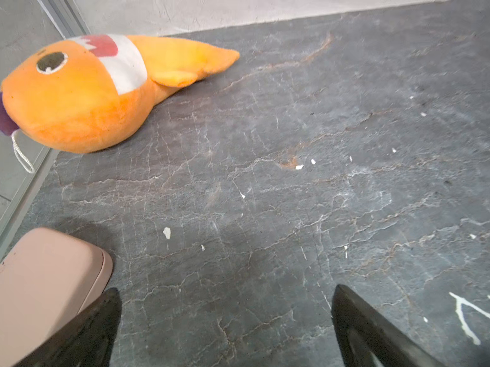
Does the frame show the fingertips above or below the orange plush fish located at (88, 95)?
The fingertips appear below the orange plush fish located at (88, 95) in the frame.
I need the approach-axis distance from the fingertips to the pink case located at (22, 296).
0.030 m forward.
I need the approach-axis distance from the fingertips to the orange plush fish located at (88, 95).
0.124 m forward.
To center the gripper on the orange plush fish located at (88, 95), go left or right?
Easy: left.
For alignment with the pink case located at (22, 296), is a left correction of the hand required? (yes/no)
Yes
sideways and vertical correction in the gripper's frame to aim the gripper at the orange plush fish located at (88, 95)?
Move the gripper 0.115 m left and 0.068 m up.
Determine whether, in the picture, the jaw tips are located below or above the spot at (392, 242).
The jaw tips appear below the spot at (392, 242) in the picture.
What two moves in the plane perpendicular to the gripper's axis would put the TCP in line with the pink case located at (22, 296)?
To center the pink case located at (22, 296) on the tool axis, the gripper moves 0.135 m left and 0.038 m down.
